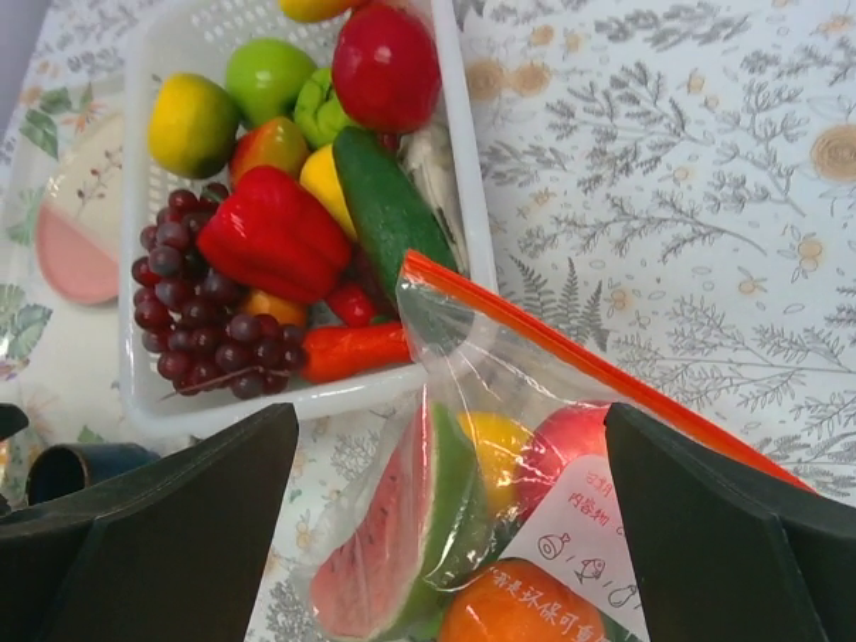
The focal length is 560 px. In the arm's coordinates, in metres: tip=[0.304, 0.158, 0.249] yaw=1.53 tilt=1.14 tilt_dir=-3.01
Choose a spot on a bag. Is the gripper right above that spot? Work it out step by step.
Bag: at (471, 560)
Spot straight below the gripper: (536, 443)
Error right in the image ≈ -0.031 m
Error up in the image ≈ -0.050 m
Image right, in the arm's axes = (cos(yaw), sin(yaw)) = (cos(1.53), sin(1.53)) = (0.041, 0.999)
Image up, in the arm's axes = (-sin(yaw), cos(yaw)) = (-0.999, 0.041)
Move = error right × image right + error up × image up = -0.031 × (0.041, 0.999) + (-0.050) × (-0.999, 0.041) = (0.049, -0.033) m
Target = tip + move = (0.304, 0.158) + (0.049, -0.033) = (0.353, 0.125) m
Distance to move = √(0.049² + (-0.033)²) = 0.059 m
Lined up (within 0.02 m)? 0.059 ≥ 0.02, so no
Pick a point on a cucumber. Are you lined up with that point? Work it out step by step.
Cucumber: at (391, 216)
Spot straight below the gripper: (536, 443)
Error right in the image ≈ -0.083 m
Error up in the image ≈ 0.132 m
Image right, in the arm's axes = (cos(yaw), sin(yaw)) = (cos(1.53), sin(1.53)) = (0.041, 0.999)
Image up, in the arm's axes = (-sin(yaw), cos(yaw)) = (-0.999, 0.041)
Move = error right × image right + error up × image up = -0.083 × (0.041, 0.999) + 0.132 × (-0.999, 0.041) = (-0.135, -0.078) m
Target = tip + move = (0.304, 0.158) + (-0.135, -0.078) = (0.169, 0.080) m
Distance to move = √((-0.135)² + (-0.078)²) = 0.156 m
Lined up (within 0.02 m)? 0.156 ≥ 0.02, so no
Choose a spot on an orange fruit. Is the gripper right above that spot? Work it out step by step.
Orange fruit: at (515, 627)
Spot straight below the gripper: (536, 443)
Error right in the image ≈ -0.011 m
Error up in the image ≈ -0.076 m
Image right, in the arm's axes = (cos(yaw), sin(yaw)) = (cos(1.53), sin(1.53)) = (0.041, 0.999)
Image up, in the arm's axes = (-sin(yaw), cos(yaw)) = (-0.999, 0.041)
Move = error right × image right + error up × image up = -0.011 × (0.041, 0.999) + (-0.076) × (-0.999, 0.041) = (0.075, -0.014) m
Target = tip + move = (0.304, 0.158) + (0.075, -0.014) = (0.379, 0.144) m
Distance to move = √(0.075² + (-0.014)²) = 0.076 m
Lined up (within 0.02 m)? 0.076 ≥ 0.02, so no
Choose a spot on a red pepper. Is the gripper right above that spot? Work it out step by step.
Red pepper: at (272, 240)
Spot straight below the gripper: (536, 443)
Error right in the image ≈ -0.164 m
Error up in the image ≈ 0.128 m
Image right, in the arm's axes = (cos(yaw), sin(yaw)) = (cos(1.53), sin(1.53)) = (0.041, 0.999)
Image up, in the arm's axes = (-sin(yaw), cos(yaw)) = (-0.999, 0.041)
Move = error right × image right + error up × image up = -0.164 × (0.041, 0.999) + 0.128 × (-0.999, 0.041) = (-0.135, -0.159) m
Target = tip + move = (0.304, 0.158) + (-0.135, -0.159) = (0.169, -0.001) m
Distance to move = √((-0.135)² + (-0.159)²) = 0.209 m
Lined up (within 0.02 m)? 0.209 ≥ 0.02, so no
